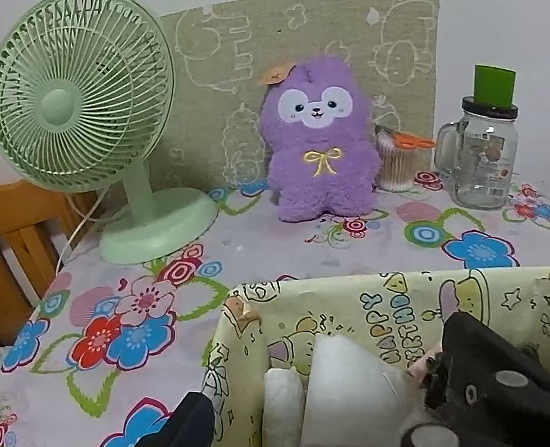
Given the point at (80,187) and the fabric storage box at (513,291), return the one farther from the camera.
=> point at (80,187)
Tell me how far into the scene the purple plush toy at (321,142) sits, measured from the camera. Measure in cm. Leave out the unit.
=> 41.8
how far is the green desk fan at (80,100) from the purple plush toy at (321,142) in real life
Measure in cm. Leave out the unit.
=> 26.6
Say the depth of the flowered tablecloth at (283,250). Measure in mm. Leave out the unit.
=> 396
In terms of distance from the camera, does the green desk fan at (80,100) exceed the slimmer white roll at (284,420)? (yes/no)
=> Yes
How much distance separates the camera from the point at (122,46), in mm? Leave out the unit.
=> 284
